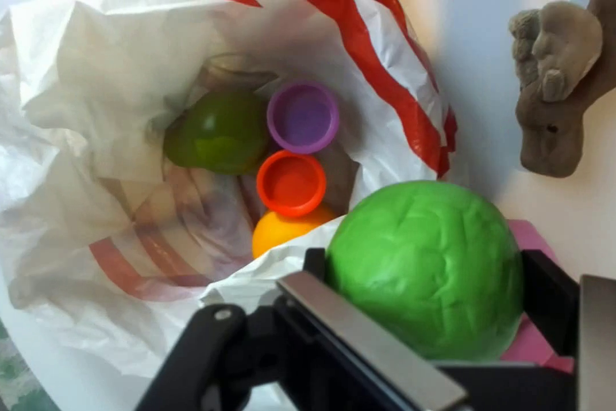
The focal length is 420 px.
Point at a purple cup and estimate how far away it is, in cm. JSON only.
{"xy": [303, 118], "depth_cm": 29.5}
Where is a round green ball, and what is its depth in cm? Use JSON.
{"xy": [424, 229], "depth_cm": 13.3}
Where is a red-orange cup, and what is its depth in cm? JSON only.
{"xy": [291, 184], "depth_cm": 31.6}
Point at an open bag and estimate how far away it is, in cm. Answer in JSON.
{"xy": [91, 190], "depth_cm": 30.6}
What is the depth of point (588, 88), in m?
0.297
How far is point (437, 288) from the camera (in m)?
0.125
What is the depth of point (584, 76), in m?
0.294
